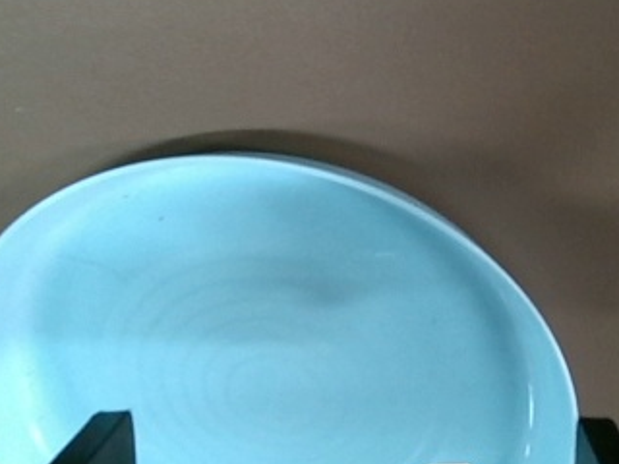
tool tip to the plate located at column 349, row 393, distance please
Reply in plain English.
About 2.9 in straight-line.
